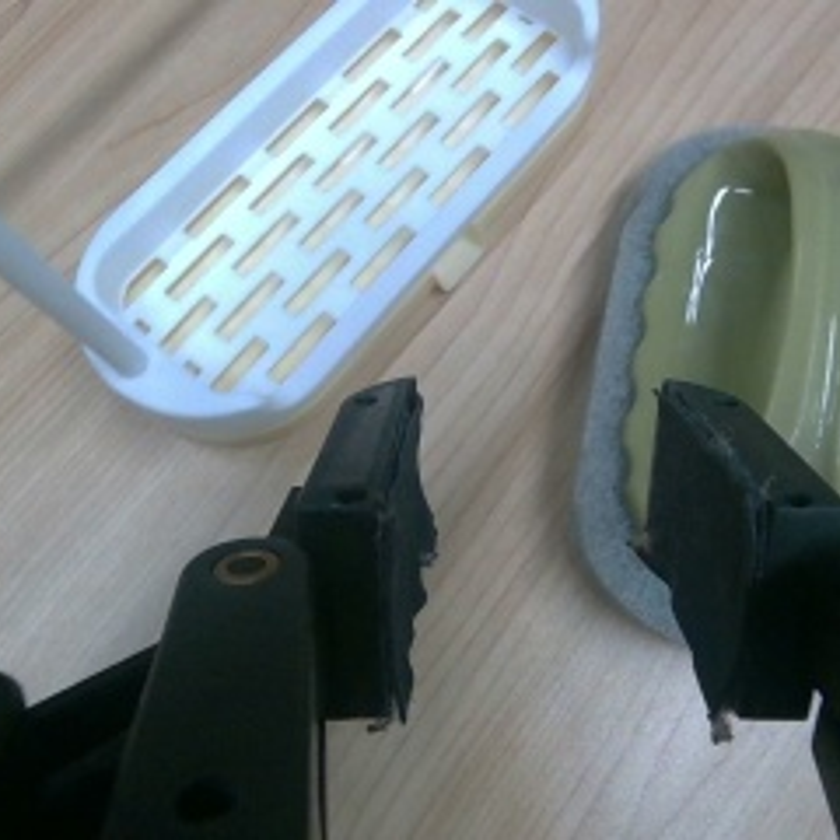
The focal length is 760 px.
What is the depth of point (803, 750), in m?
0.180
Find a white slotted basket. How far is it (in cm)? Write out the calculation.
Position in the image: (281, 236)
Edges: (250, 88), (433, 282)
Apparent span = √((433 − 250)² + (282 − 88)²) = 267 px
Real span ≈ 7.2 cm
Depth = focal length × real span / apparent span = 760 × 7.2 / 267 = 20.5 cm
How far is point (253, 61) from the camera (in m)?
0.231
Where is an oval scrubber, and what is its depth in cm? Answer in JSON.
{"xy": [771, 271], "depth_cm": 16.6}
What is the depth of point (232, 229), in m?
0.202
